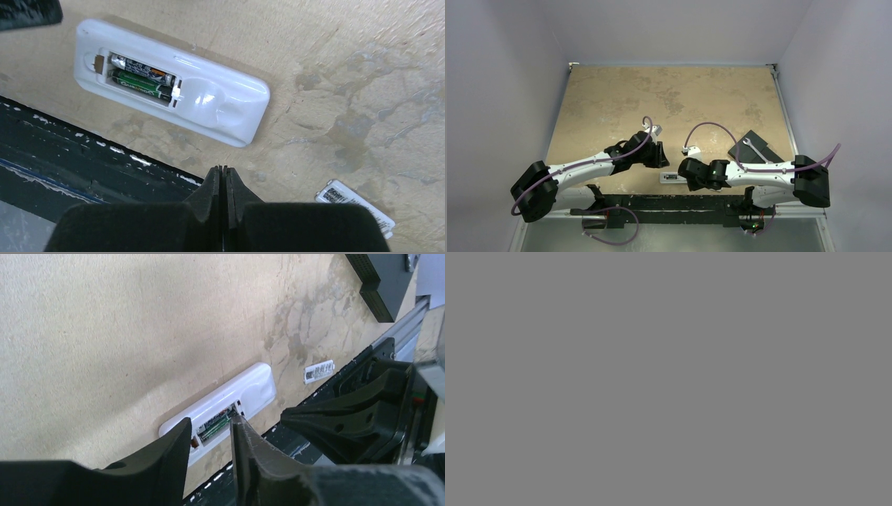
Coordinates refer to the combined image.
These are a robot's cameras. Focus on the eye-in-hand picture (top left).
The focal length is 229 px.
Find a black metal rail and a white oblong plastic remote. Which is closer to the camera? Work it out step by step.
Black metal rail: pixel (78, 152), depth ≈ 19.8 cm
White oblong plastic remote: pixel (210, 99), depth ≈ 14.2 cm
Depths: 14.2 < 19.8
Closer to the camera: white oblong plastic remote
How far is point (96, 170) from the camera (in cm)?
20.2
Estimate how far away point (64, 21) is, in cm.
16.1
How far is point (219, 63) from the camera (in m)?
0.146
